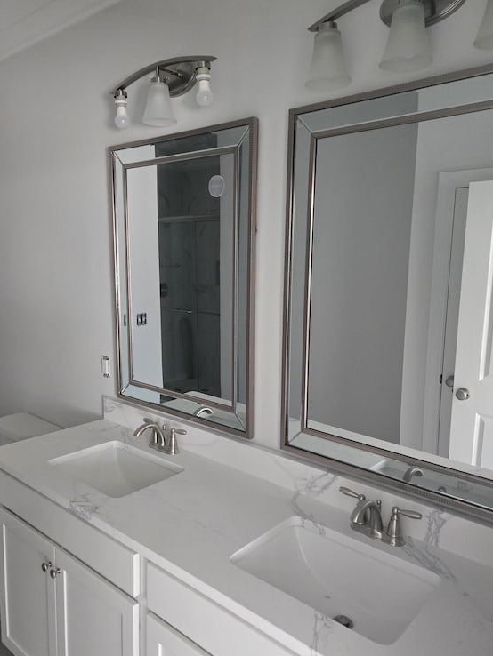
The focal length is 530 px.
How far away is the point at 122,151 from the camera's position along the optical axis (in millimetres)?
2028

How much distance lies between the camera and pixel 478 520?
1.26 meters

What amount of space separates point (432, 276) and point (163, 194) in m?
1.05

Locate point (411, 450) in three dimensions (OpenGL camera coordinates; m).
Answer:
(0.43, -0.32, -1.37)

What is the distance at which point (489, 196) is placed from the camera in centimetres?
118

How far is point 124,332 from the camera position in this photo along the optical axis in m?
2.14

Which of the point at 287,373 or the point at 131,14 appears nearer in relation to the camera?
the point at 287,373

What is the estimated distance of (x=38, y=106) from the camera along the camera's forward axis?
2402 mm

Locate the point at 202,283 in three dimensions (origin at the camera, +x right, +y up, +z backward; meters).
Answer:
(-0.15, 0.16, -1.82)

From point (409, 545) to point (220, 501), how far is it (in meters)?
0.53

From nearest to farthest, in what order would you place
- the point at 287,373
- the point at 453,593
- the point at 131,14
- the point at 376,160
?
the point at 453,593 → the point at 376,160 → the point at 287,373 → the point at 131,14

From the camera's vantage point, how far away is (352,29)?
1.38 metres

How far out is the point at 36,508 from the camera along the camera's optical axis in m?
1.69

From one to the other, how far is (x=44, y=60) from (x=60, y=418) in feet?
5.44

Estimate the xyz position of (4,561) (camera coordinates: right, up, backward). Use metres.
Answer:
(-0.89, -0.86, -1.90)

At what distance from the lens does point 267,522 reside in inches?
55.5

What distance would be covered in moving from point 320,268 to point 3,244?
2012 mm

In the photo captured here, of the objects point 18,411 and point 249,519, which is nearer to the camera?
point 249,519

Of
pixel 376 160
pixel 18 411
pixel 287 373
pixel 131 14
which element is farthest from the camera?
pixel 18 411

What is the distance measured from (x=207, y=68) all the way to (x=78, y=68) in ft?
2.72

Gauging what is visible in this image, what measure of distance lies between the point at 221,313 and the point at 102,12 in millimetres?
1291

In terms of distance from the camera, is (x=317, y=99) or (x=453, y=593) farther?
(x=317, y=99)

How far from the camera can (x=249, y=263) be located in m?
1.65
